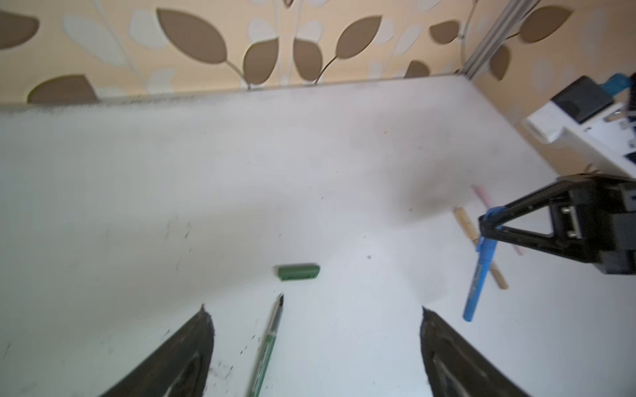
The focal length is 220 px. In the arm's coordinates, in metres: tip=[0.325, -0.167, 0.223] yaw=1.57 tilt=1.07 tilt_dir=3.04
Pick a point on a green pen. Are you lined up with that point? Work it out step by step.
Green pen: pixel (270, 338)
Spot straight below the gripper: (282, 346)
Error right in the picture ≈ -0.015 m
Error up in the picture ≈ 0.008 m
Picture right, in the arm's axes = (cos(yaw), sin(yaw)) = (cos(1.57), sin(1.57)) = (0.001, 1.000)
Picture up, in the arm's axes = (-sin(yaw), cos(yaw)) = (-1.000, 0.001)
Move = error right × picture right + error up × picture up = -0.015 × (0.001, 1.000) + 0.008 × (-1.000, 0.001) = (-0.008, -0.015) m
New position = tip + move = (0.325, -0.167) + (-0.008, -0.015) = (0.317, -0.182) m
Distance to move = √((-0.008)² + (-0.015)²) = 0.017 m
Lined up (within 0.02 m)? 0.017 < 0.02, so yes
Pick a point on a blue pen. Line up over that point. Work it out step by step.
Blue pen: pixel (487, 245)
Spot straight below the gripper: (282, 346)
Error right in the picture ≈ 0.214 m
Error up in the picture ≈ 0.086 m
Picture right, in the arm's axes = (cos(yaw), sin(yaw)) = (cos(1.57), sin(1.57)) = (0.001, 1.000)
Picture up, in the arm's axes = (-sin(yaw), cos(yaw)) = (-1.000, 0.001)
Move = error right × picture right + error up × picture up = 0.214 × (0.001, 1.000) + 0.086 × (-1.000, 0.001) = (-0.086, 0.214) m
New position = tip + move = (0.325, -0.167) + (-0.086, 0.214) = (0.239, 0.047) m
Distance to move = √((-0.086)² + 0.214²) = 0.231 m
Lined up already (within 0.02 m)? 0.231 ≥ 0.02, so no
